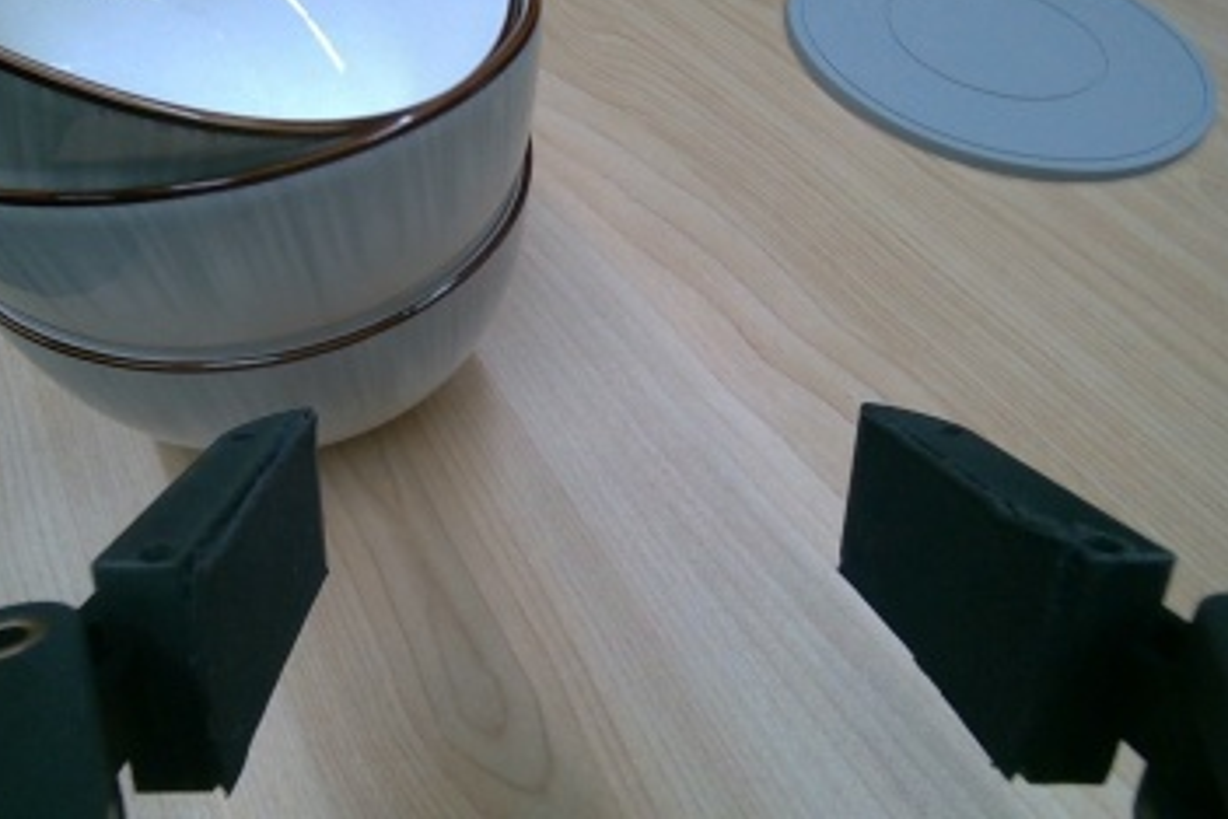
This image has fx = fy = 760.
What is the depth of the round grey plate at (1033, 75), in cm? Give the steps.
True size ≈ 15.2 cm
Edges: (816, 78), (1208, 78)
Size in pixels = 1208 − 816 = 392 px
Distance = focal length × true size ÷ size in pixels = 760 × 15.2 ÷ 392 = 29.5 cm
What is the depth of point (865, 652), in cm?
16.7
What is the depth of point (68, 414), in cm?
19.0
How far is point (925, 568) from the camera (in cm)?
8.3
